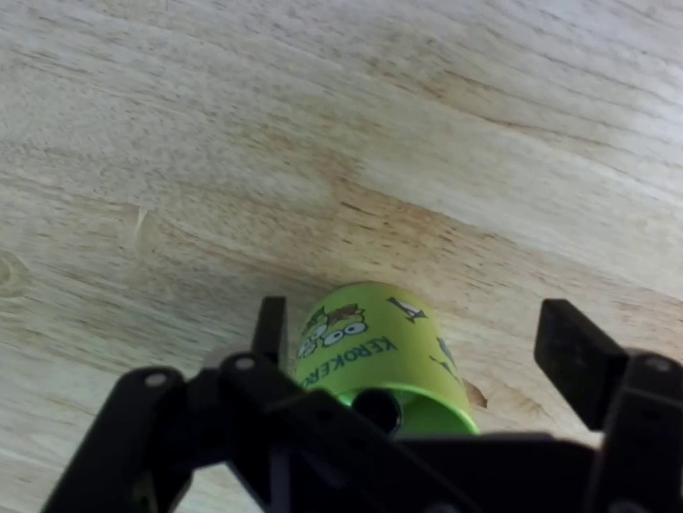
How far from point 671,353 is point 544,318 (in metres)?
0.196

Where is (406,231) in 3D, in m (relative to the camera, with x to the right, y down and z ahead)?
(0.034, -0.013, 0.279)

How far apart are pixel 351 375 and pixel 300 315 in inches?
3.76

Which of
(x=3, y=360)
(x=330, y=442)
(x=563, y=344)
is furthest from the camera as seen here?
(x=3, y=360)

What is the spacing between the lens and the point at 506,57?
247 mm

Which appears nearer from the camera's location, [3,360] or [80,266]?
[80,266]

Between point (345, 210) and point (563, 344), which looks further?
point (345, 210)

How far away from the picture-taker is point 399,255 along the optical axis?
0.283 metres

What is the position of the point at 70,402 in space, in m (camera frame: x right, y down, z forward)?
(-0.170, 0.091, 0.320)

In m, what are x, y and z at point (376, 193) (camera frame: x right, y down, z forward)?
(0.018, -0.033, 0.271)

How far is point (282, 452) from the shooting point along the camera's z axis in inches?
3.76

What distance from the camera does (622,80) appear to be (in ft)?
0.824

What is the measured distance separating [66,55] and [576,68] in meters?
0.241

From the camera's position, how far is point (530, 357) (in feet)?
1.007

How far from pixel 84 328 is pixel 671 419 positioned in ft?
0.964

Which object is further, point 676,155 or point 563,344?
point 676,155

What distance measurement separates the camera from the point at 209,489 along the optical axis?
0.346 meters

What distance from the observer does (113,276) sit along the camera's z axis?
0.944 ft

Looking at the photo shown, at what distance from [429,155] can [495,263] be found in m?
0.070

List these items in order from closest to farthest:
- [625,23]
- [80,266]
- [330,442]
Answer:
[330,442]
[625,23]
[80,266]

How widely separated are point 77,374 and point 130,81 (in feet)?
0.586

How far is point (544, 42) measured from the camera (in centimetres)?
24.5

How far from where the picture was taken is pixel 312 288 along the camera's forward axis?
0.291m
